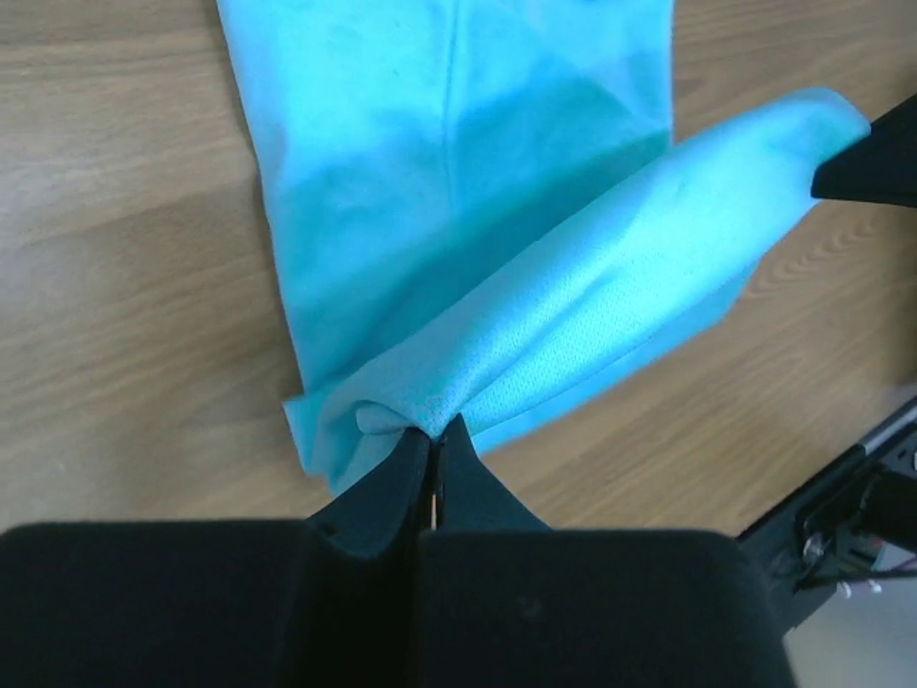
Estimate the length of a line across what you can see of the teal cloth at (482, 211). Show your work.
True size: about 22.1 cm
Edge pixels: (273, 246), (836, 152)
Apparent size = sqrt((836 - 273)^2 + (246 - 152)^2) = 571 px
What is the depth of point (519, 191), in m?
0.267
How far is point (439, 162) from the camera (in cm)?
24.6
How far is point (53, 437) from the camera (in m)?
0.196
